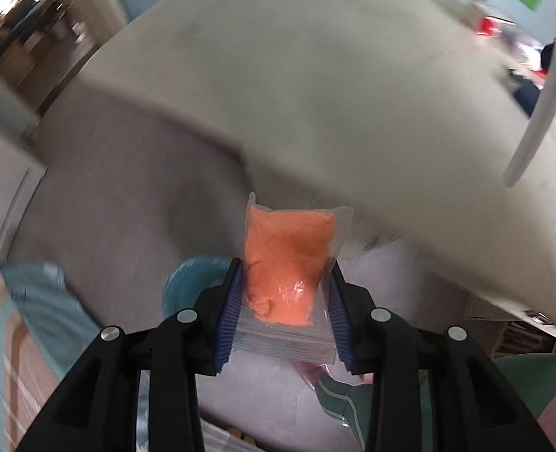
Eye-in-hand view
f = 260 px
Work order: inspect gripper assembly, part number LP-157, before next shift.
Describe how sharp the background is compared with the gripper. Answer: The background is blurry, while the gripper is in sharper focus.
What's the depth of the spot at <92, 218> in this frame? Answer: 105.6 cm
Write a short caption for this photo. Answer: Gripper holding a small clear packet
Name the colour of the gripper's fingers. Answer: Black
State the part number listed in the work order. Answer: LP-157
